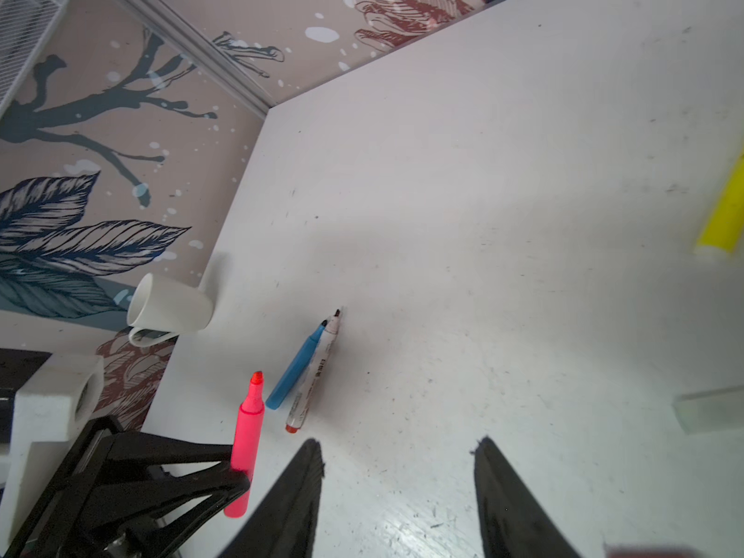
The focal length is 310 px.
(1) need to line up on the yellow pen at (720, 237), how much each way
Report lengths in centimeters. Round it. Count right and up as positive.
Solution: (+18, +3)
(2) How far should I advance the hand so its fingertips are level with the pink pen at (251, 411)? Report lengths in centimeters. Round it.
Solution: 7
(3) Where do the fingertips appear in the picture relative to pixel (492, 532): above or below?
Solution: above
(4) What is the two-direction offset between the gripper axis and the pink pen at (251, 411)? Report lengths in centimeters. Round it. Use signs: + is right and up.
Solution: (-9, -7)
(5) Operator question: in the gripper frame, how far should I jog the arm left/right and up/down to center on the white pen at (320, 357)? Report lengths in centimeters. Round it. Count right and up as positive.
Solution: (-9, -14)
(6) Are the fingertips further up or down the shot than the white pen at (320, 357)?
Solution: down
